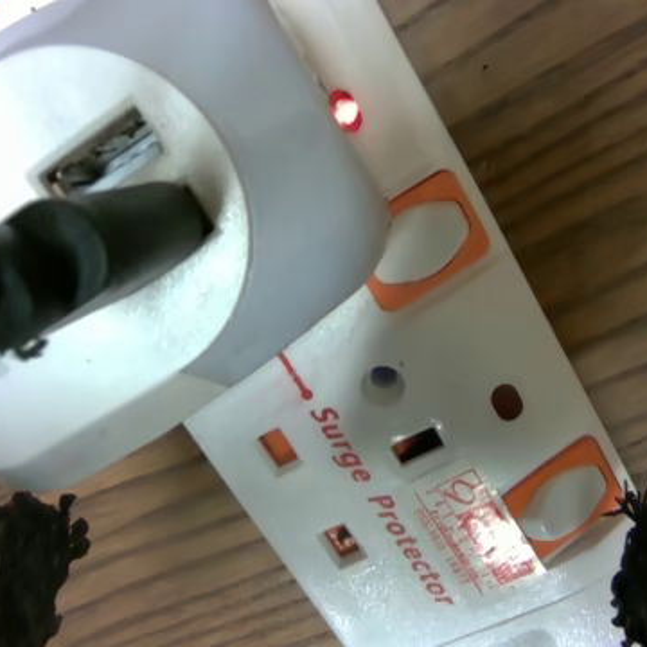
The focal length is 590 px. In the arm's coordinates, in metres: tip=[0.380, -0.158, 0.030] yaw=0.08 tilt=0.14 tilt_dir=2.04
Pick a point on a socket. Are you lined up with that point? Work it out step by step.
Socket: at (428, 448)
Where the gripper would land: (351, 494)
Error right in the picture ≈ 0.013 m
Error up in the picture ≈ 0.010 m
Picture right, in the arm's axes = (cos(yaw), sin(yaw)) = (cos(0.08), sin(0.08)) = (0.997, 0.080)
Picture up, in the arm's axes = (-sin(yaw), cos(yaw)) = (-0.080, 0.997)
Move = error right × picture right + error up × picture up = 0.013 × (0.997, 0.080) + 0.010 × (-0.080, 0.997) = (0.012, 0.011) m
New position = tip + move = (0.380, -0.158) + (0.012, 0.011) = (0.392, -0.147) m
Distance to move = √(0.012² + 0.011²) = 0.016 m
Lined up (within 0.02 m)? 0.016 < 0.02, so yes
